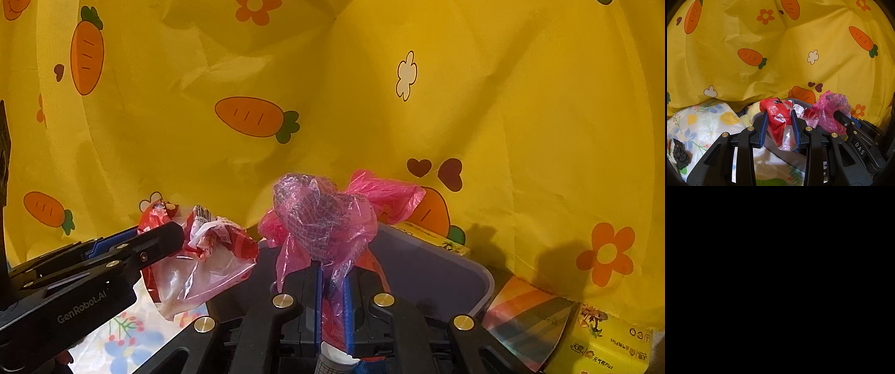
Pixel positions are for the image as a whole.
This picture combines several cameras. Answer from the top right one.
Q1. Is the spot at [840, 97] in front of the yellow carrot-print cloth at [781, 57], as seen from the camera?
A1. Yes.

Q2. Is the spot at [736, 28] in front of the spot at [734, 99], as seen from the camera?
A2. Yes.

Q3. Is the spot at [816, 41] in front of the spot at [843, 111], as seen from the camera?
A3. No.

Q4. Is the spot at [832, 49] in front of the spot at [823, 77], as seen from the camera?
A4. Yes.

